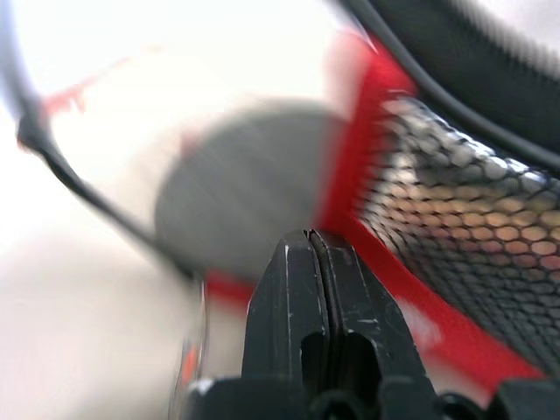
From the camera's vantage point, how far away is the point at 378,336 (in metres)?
0.064

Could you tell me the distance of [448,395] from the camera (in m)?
0.061

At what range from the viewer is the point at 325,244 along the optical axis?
0.080 m

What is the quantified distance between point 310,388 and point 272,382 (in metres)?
0.023

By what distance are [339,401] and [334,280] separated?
22mm

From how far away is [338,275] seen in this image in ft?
0.235

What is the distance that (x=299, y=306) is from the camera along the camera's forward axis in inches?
2.58

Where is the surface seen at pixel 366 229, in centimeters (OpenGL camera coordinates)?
(2.5, -0.5, -10.1)

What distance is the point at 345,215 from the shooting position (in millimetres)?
97

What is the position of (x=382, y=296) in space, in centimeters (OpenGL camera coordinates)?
(2.1, -1.8, -7.1)

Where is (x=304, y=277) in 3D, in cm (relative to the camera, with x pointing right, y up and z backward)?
(0.5, -1.3, -6.9)

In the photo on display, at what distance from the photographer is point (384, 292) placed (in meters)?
0.071

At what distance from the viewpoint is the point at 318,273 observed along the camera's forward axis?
2.83 inches

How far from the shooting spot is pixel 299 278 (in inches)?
2.69

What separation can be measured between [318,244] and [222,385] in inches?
1.62
